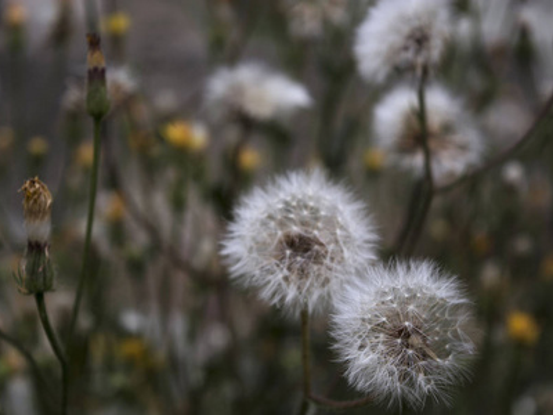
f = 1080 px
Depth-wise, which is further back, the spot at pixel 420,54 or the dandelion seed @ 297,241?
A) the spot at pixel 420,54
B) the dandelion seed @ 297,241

A

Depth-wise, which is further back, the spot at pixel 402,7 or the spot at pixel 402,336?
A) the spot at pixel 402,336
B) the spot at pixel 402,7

B

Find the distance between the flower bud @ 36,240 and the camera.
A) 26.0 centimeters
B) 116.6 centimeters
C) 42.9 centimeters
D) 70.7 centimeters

A

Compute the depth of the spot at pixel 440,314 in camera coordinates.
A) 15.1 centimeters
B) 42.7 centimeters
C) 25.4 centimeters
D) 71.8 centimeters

C

